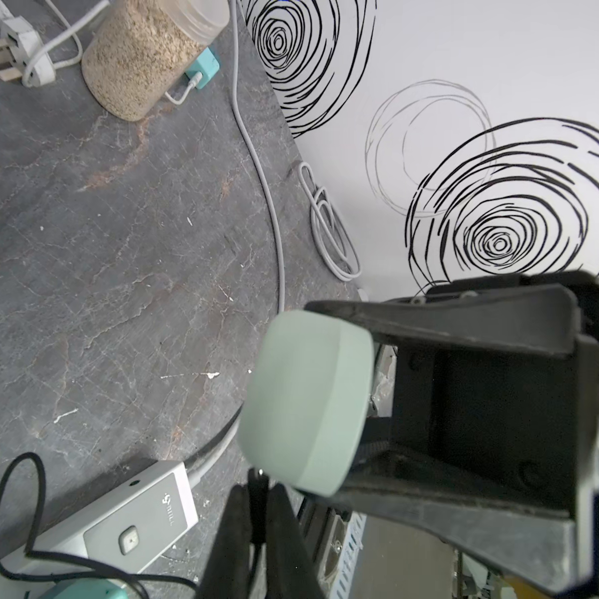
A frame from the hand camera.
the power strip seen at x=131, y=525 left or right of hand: left
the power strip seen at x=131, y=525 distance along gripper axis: 6.6 centimetres
